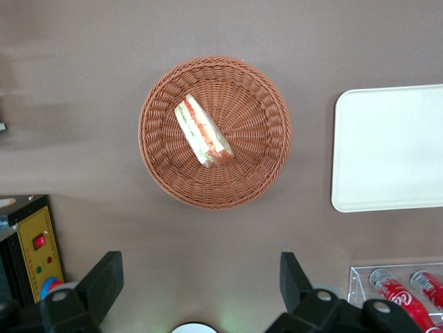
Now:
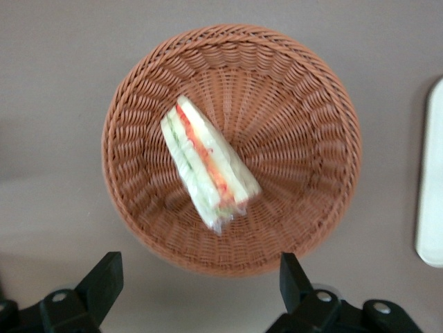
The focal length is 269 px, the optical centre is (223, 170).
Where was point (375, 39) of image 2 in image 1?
[304, 68]
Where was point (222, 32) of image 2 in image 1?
[214, 60]
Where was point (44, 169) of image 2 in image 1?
[94, 136]
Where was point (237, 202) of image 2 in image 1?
[217, 151]
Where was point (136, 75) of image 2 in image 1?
[163, 80]
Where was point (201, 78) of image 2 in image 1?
[200, 84]
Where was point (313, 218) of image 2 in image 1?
[265, 174]
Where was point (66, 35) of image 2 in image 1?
[118, 53]
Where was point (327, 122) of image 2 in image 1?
[273, 115]
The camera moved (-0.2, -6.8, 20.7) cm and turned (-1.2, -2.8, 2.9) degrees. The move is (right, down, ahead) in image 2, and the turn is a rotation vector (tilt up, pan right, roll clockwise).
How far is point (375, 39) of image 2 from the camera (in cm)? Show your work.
Same point in image 1: (304, 68)
Lens distortion: small
With the camera's turn undone = (304, 68) rotated by (1.2, 2.8, -2.9) degrees = (314, 55)
Disparity in x = 314 - 375 = -61 px
Pixels from centre = 314 - 223 = 91 px
Depth = (focal length * move right - pixels from centre * move ahead) / disparity = (269 * (-0.2) - 91 * 20.7) / (-61) = (-53.8 - 1883.7) / (-61) = -1937.5 / (-61) = 31.8 cm
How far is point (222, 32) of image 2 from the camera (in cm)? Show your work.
Same point in image 1: (214, 60)
Lens distortion: small
With the camera's turn undone = (214, 60) rotated by (1.2, 2.8, -2.9) degrees = (221, 54)
Disparity in y = 54 - 32 = 22 px
Pixels from centre = 54 - 170 = -116 px
Depth = (focal length * move down - pixels from centre * move ahead) / disparity = (269 * (-6.8) - (-116) * 20.7) / 22 = (-1829.2 - (-2401.2)) / 22 = 572 / 22 = 26.0 cm
